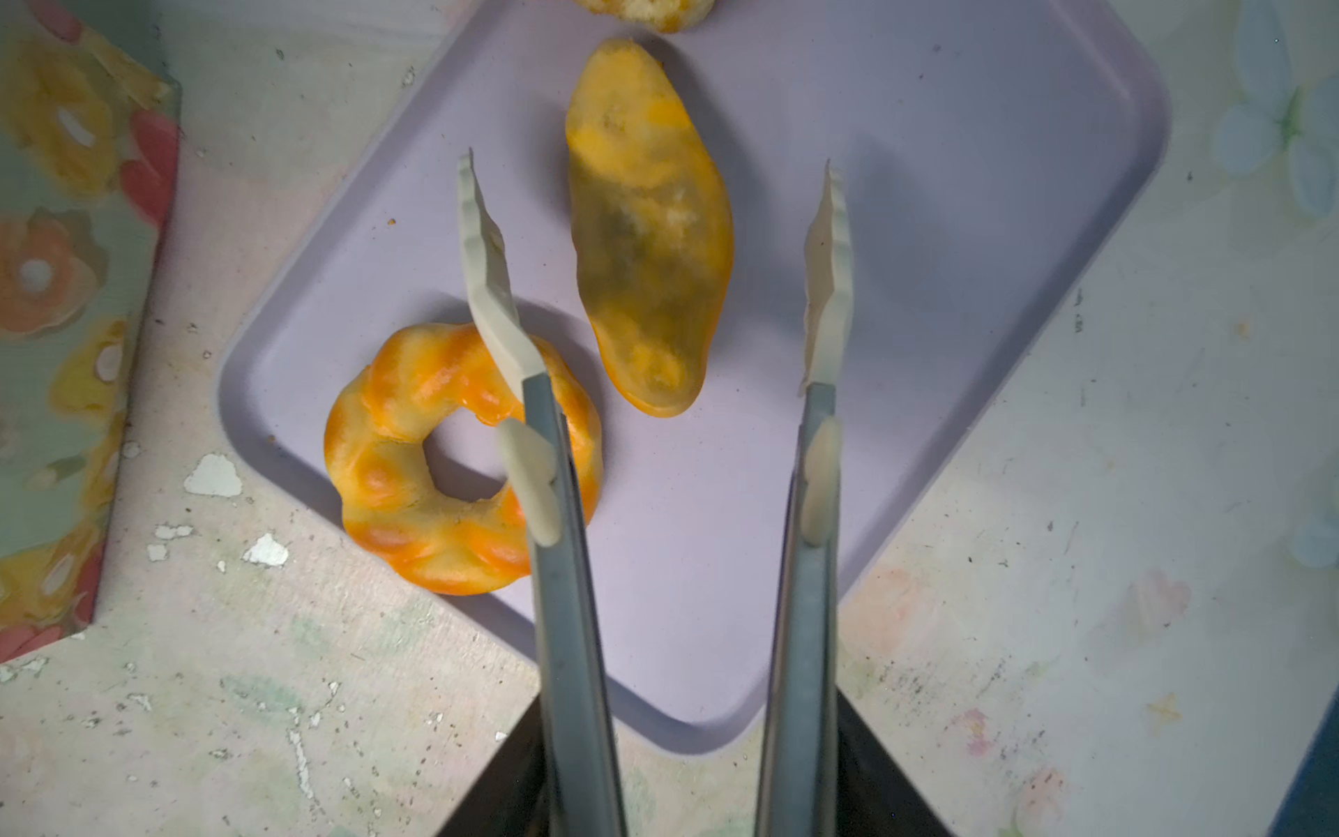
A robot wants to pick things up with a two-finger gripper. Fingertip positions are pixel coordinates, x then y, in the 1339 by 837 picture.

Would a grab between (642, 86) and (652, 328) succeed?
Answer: No

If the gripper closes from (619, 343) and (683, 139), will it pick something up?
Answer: No

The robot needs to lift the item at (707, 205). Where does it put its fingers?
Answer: [[550, 247], [747, 239]]

